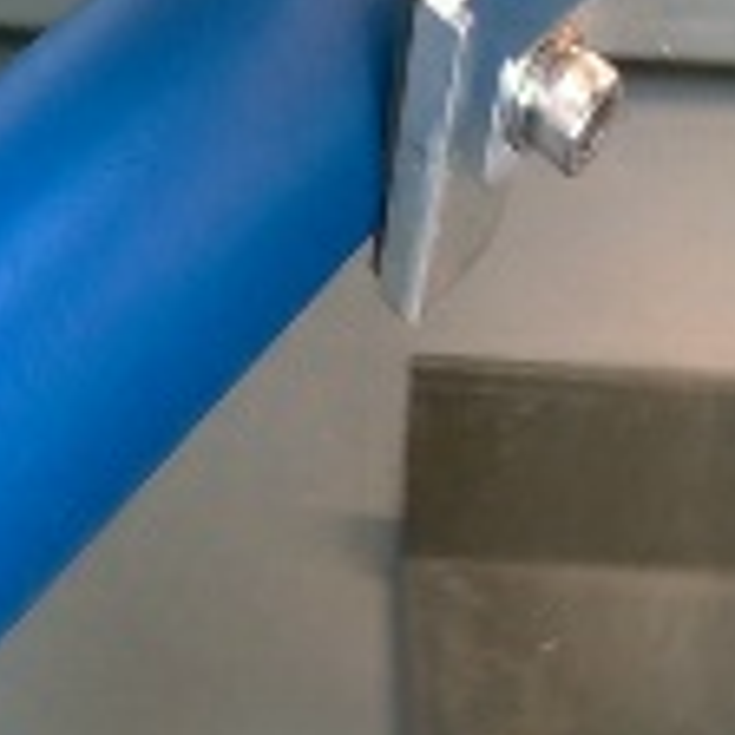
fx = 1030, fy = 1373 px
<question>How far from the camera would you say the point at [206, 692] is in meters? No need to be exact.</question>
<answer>0.26 meters</answer>
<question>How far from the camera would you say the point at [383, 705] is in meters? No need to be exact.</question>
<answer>0.27 meters</answer>
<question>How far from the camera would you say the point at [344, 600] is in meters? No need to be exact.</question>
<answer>0.28 meters</answer>
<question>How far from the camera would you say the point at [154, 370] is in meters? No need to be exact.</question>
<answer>0.12 meters</answer>
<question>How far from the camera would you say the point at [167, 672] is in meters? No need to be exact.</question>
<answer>0.27 meters</answer>
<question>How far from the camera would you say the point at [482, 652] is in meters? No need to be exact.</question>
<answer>0.27 meters</answer>
